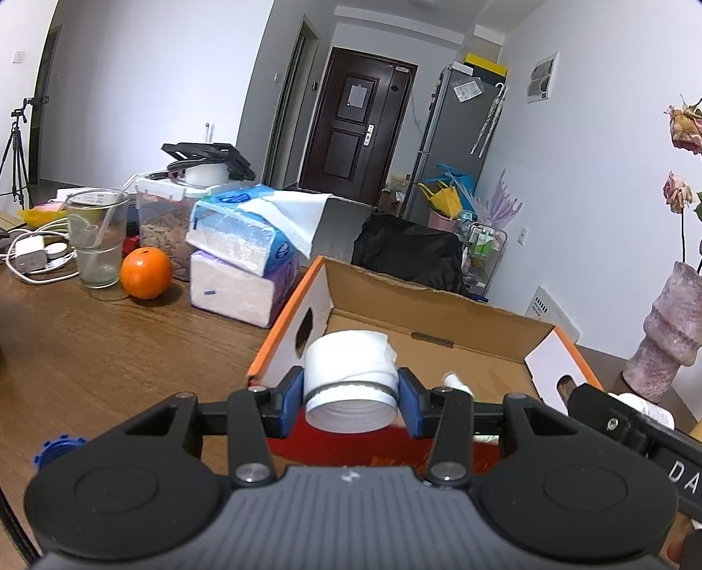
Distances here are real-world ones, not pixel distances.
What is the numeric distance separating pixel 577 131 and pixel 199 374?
5.639 ft

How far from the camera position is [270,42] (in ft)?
6.88

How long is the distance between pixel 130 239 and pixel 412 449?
1.372 ft

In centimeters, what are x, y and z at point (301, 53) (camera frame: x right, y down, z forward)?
(-55.3, -261.4, 310.1)

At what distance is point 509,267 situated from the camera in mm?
1712

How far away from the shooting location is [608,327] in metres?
0.83

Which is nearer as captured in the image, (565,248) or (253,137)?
(565,248)

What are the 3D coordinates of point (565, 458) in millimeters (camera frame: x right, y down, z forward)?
(47, 38, 55)

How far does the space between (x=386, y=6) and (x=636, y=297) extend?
406.9 cm

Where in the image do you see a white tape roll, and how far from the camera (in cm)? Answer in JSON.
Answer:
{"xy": [349, 375], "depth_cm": 12.6}

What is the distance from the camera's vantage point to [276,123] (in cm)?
306.4

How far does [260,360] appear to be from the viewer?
200mm

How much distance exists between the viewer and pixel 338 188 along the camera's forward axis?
444.4 centimetres

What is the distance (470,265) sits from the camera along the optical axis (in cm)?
185.6

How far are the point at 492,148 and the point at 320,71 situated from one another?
2550 millimetres

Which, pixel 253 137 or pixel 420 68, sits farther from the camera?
pixel 420 68

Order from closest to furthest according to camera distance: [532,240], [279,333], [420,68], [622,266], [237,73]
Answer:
1. [279,333]
2. [622,266]
3. [532,240]
4. [237,73]
5. [420,68]

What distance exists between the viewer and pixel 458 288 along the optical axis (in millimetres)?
1352

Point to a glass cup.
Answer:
[97,238]
